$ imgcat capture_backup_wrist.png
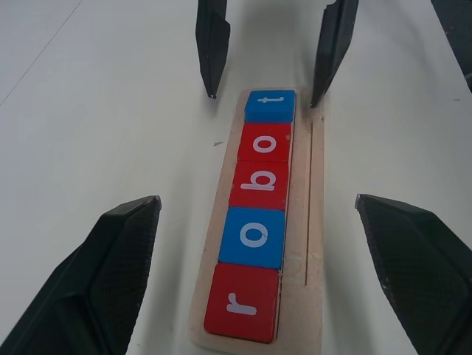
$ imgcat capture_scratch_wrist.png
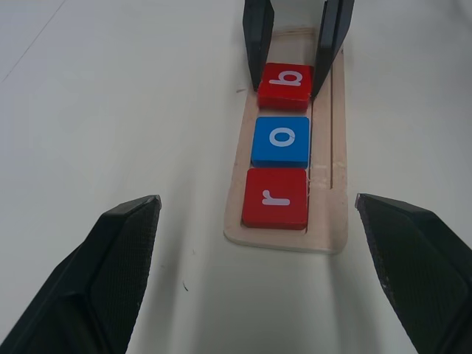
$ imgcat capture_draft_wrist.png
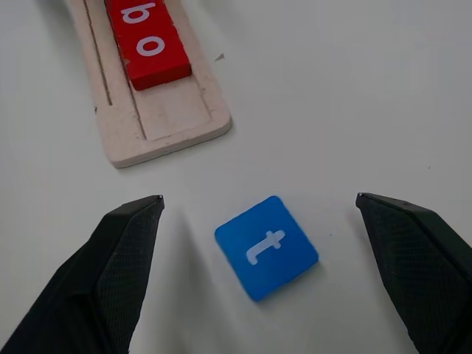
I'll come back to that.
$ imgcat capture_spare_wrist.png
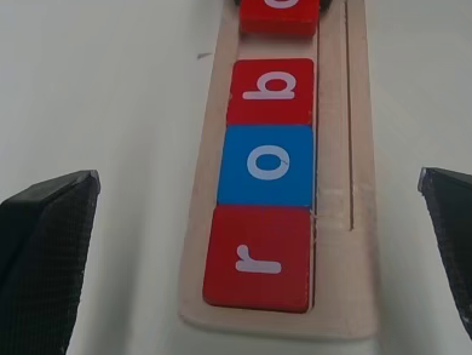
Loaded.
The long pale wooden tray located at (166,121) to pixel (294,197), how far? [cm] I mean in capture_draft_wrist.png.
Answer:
7.0 cm
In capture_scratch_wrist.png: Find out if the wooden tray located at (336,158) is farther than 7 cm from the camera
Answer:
yes
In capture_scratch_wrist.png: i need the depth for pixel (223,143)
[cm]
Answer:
17.7 cm
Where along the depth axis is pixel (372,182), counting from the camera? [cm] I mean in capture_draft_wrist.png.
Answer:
13.2 cm
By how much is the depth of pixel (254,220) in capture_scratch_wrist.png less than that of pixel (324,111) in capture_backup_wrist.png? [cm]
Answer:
5.4 cm
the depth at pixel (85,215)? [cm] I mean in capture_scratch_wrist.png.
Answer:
16.9 cm
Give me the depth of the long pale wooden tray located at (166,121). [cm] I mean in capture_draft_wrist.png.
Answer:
14.2 cm
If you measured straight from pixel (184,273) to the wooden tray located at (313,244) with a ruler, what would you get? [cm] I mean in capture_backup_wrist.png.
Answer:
6.8 cm
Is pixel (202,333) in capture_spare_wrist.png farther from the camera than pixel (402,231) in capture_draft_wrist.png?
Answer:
yes
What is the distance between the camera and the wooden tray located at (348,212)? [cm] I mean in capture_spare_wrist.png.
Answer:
15.0 cm
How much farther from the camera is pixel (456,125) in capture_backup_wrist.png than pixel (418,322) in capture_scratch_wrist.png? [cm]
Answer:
10.0 cm
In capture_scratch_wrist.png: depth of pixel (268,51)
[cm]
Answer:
20.6 cm
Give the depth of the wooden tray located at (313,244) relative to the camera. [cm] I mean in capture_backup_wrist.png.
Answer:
14.2 cm
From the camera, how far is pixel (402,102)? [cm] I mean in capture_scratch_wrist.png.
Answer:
16.9 cm
